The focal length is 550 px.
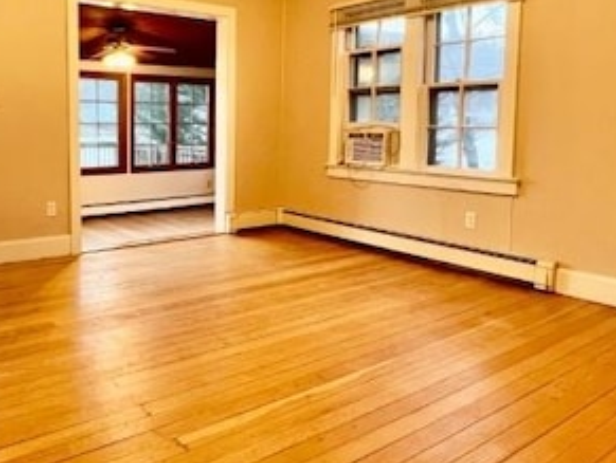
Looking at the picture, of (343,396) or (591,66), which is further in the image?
(591,66)

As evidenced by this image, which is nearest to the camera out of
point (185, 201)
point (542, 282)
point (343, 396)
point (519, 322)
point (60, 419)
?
point (60, 419)

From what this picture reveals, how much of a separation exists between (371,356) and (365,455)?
0.85 m

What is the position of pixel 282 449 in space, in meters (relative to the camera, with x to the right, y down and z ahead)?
(-0.12, 0.73, 2.02)

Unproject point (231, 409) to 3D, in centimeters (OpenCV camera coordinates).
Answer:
(-32, 68, 225)

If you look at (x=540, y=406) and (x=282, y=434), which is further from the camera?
(x=540, y=406)

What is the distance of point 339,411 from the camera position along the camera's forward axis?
7.64 ft

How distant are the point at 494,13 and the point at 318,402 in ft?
10.6

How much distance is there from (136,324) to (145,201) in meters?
4.53

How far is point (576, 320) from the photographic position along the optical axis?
3.68 m

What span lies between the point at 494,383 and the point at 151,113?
233 inches

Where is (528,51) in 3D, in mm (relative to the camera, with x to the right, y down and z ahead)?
(1416, -1245, 4106)

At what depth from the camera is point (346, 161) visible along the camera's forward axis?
5.27 m

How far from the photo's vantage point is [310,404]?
7.71ft

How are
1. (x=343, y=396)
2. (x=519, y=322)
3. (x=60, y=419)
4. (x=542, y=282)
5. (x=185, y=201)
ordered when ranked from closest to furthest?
1. (x=60, y=419)
2. (x=343, y=396)
3. (x=519, y=322)
4. (x=542, y=282)
5. (x=185, y=201)

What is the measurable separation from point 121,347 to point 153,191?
497 cm

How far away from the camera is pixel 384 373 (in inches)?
107

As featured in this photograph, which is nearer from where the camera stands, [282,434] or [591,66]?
[282,434]

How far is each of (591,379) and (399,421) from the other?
3.40 ft

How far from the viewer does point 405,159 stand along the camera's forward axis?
4876 mm

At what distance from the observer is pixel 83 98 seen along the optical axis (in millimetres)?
6575

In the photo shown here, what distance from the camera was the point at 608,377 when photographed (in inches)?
115

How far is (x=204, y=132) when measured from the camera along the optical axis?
8.04 m
